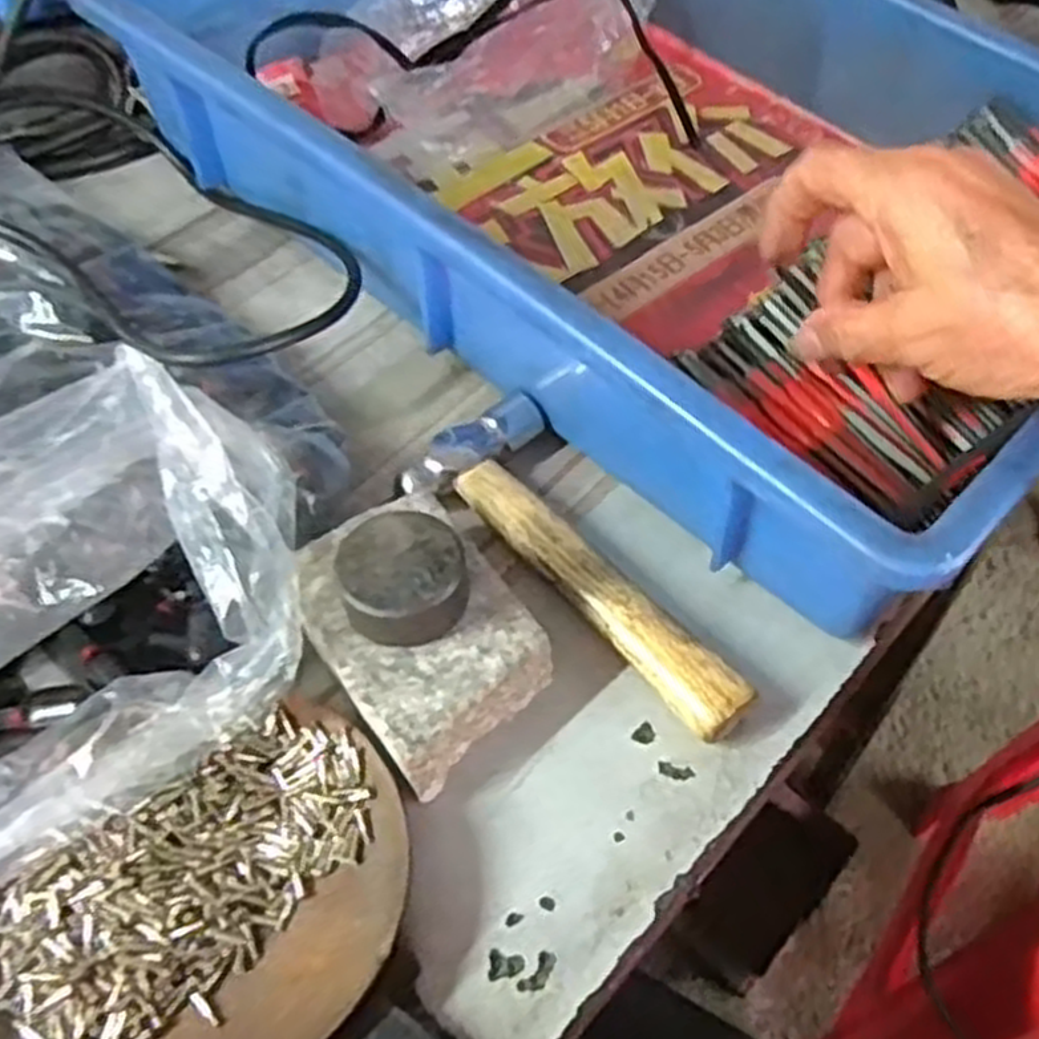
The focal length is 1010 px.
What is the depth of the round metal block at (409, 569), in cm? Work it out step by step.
Opposite edges: (400, 509), (400, 647)
Real span across the line of sight ≈ 4.2 cm
Span in the image = 647 - 509 = 138 px
Depth = focal length · real span / span in the image = 1010 · 4.2 / 138 = 30.7 cm
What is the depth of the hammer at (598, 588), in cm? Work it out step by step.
Opposite edges: (435, 436), (755, 699)
Real span across the line of sight ≈ 14.6 cm
Span in the image = √((755 - 435)² + (699 - 436)²) = 414 px
Depth = focal length · real span / span in the image = 1010 · 14.6 / 414 = 35.6 cm
